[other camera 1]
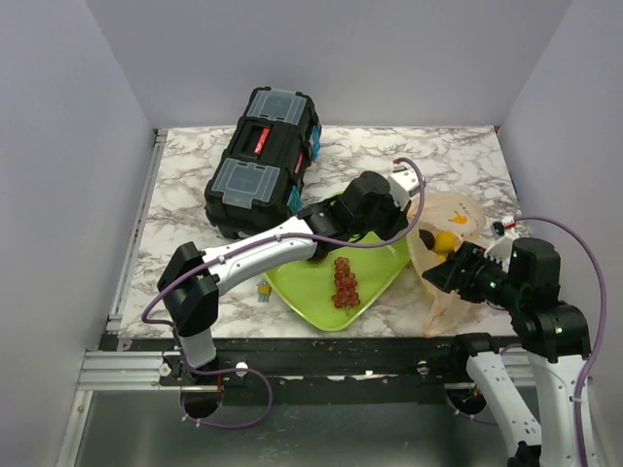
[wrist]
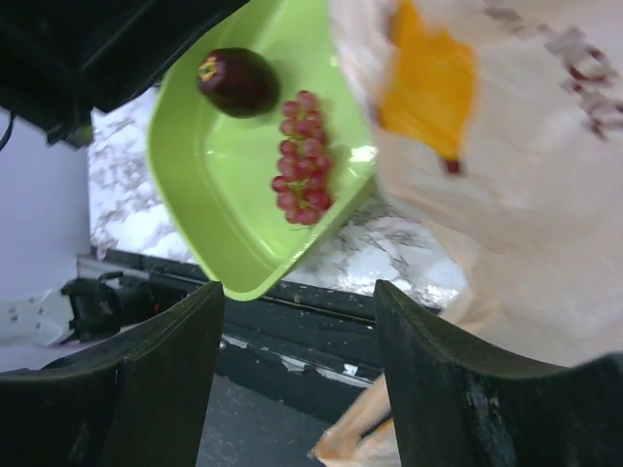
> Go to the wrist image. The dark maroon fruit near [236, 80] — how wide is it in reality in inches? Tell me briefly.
The width of the dark maroon fruit near [236, 80] is 3.3 inches.
